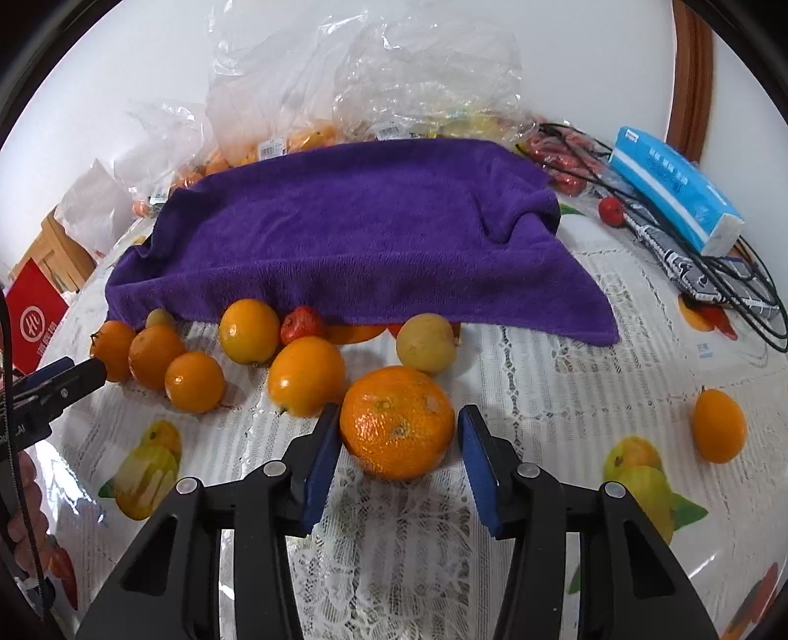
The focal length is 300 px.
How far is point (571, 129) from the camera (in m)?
0.268
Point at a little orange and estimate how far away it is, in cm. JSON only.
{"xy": [398, 416], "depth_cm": 9.7}
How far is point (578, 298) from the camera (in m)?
0.136
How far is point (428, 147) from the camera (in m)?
0.260
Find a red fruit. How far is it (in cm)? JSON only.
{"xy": [302, 321], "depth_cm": 14.0}
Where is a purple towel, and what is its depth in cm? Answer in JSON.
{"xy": [398, 230], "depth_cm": 20.8}
